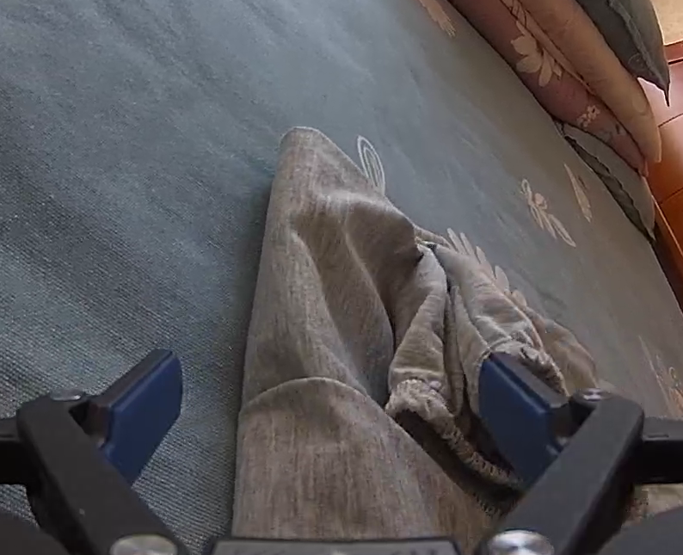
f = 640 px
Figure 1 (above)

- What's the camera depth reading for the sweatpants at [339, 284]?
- 26.4 centimetres.
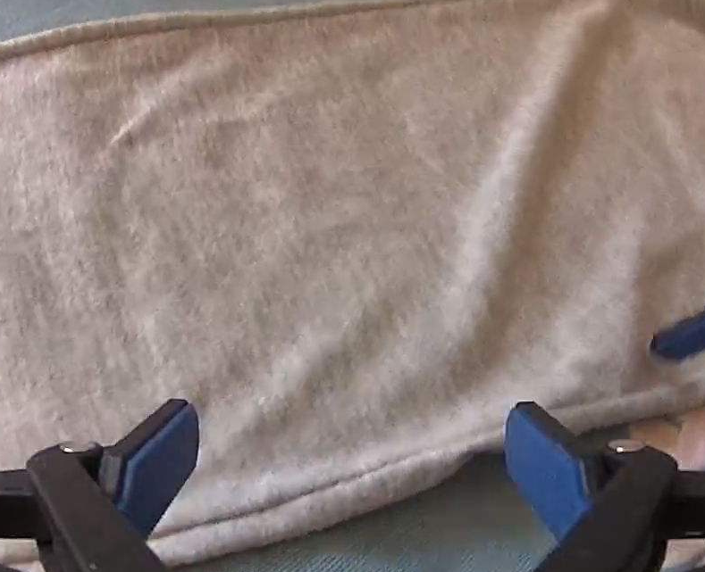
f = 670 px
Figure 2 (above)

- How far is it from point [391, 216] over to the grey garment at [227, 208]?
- 6.1 centimetres.
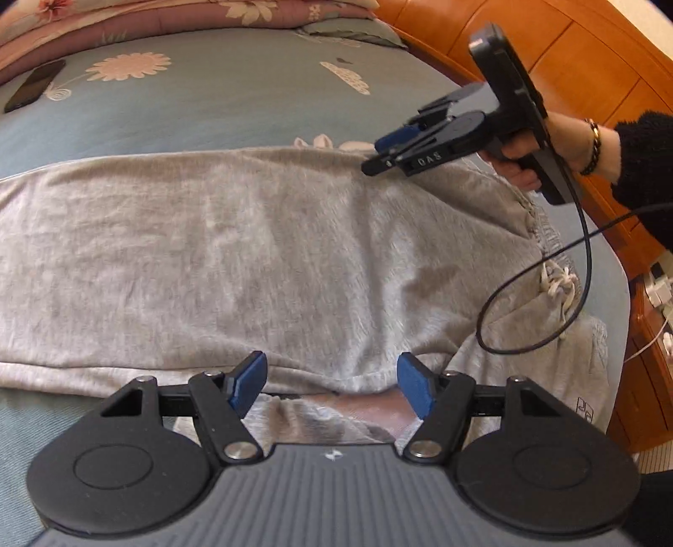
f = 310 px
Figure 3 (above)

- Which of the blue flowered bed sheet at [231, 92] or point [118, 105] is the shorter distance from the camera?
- Point [118, 105].
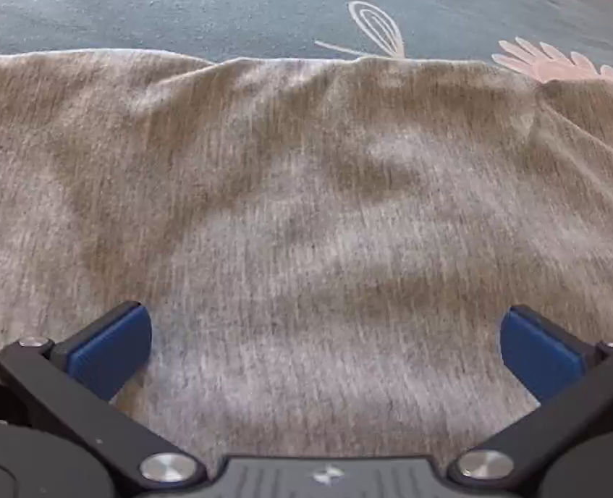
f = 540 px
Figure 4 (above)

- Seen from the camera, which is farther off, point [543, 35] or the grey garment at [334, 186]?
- Point [543, 35].
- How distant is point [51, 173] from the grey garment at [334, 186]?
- 10.0 centimetres.
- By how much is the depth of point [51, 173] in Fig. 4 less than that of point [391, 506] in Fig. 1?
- 3.4 centimetres.
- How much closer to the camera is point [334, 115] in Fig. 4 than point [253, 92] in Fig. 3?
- 15.9 centimetres.
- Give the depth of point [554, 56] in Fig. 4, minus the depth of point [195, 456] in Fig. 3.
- 27.6 centimetres.
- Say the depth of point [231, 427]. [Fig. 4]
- 13.7 centimetres.
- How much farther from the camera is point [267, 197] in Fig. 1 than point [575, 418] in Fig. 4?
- 23.4 centimetres.
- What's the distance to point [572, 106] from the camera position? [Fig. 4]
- 26.5 centimetres.
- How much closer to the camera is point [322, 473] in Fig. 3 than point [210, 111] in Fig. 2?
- 19.9 centimetres.
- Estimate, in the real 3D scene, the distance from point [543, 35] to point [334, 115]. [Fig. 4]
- 24.1 centimetres.
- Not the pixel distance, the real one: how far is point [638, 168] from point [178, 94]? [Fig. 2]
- 21.4 centimetres.
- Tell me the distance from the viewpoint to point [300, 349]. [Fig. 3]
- 20.9 centimetres.
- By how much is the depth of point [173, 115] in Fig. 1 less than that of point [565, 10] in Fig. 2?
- 6.8 centimetres.
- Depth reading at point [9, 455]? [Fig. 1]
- 8.5 centimetres.
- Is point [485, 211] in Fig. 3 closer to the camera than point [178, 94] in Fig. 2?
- No.
